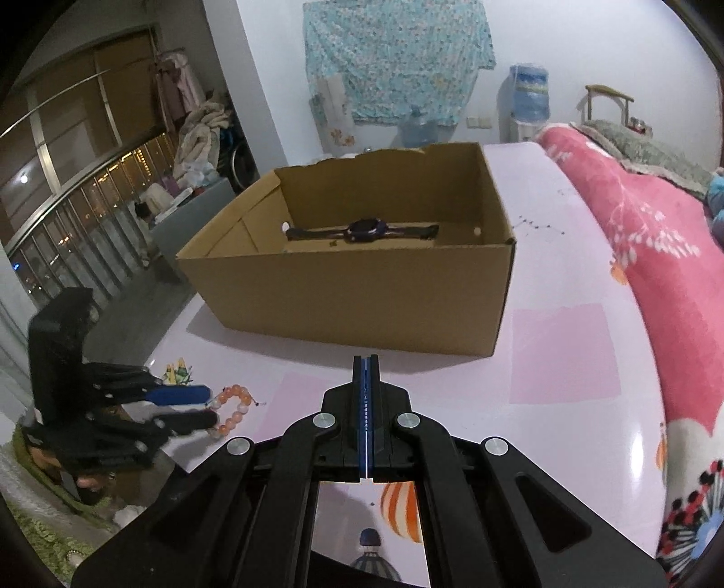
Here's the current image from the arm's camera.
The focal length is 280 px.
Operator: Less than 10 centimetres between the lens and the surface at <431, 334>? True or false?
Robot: False.
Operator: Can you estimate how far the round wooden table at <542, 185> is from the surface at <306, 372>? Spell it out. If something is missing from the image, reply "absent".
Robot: absent
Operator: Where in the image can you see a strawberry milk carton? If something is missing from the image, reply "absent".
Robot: absent
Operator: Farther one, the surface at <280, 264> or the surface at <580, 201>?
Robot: The surface at <580, 201>.
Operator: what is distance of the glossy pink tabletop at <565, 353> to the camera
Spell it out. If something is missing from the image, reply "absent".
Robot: Eighteen centimetres.
